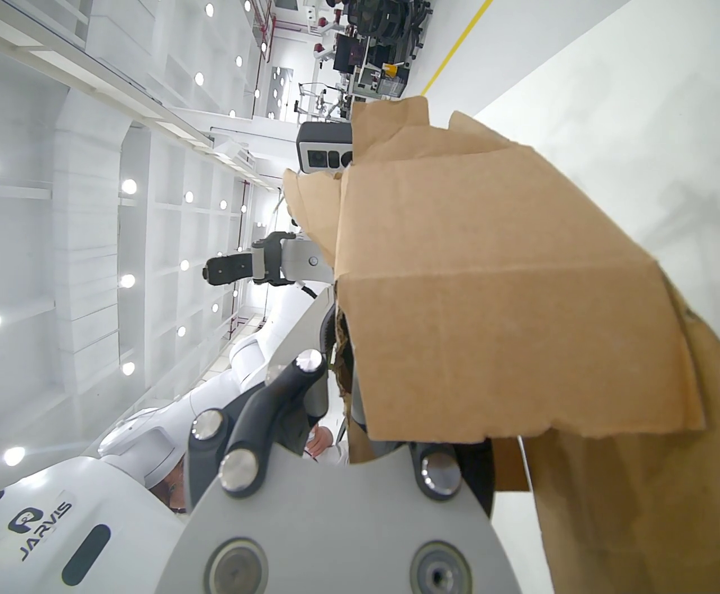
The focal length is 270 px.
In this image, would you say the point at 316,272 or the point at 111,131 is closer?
the point at 316,272

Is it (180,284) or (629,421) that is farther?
(180,284)

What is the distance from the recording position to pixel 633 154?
0.177 metres

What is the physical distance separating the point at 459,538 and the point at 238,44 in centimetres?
757.9

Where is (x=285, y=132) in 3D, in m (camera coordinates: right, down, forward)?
(-1.258, -2.592, 4.650)

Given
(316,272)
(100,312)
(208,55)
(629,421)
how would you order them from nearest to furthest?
(629,421) < (316,272) < (100,312) < (208,55)

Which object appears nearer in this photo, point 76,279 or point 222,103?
point 76,279

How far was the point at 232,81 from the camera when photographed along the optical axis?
5.403 meters

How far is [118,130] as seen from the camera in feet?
11.832

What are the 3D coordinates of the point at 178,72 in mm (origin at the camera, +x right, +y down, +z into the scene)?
(-2914, -3359, 4076)

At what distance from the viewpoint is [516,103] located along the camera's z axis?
0.318 meters

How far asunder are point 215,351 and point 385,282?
7094mm

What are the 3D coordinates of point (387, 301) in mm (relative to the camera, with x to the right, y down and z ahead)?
(7, 5, 63)

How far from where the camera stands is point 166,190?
175.80 inches

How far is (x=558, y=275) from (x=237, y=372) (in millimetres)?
511

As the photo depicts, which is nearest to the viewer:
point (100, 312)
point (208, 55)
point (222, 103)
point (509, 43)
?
point (509, 43)

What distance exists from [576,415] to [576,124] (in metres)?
0.289

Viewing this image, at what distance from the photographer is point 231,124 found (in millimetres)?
4562

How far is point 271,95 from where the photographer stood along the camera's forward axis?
579.5 centimetres

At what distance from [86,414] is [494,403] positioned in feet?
18.415

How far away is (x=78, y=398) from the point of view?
340.7 centimetres

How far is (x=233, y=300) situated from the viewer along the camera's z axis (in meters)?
6.894

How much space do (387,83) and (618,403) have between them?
151.66 inches
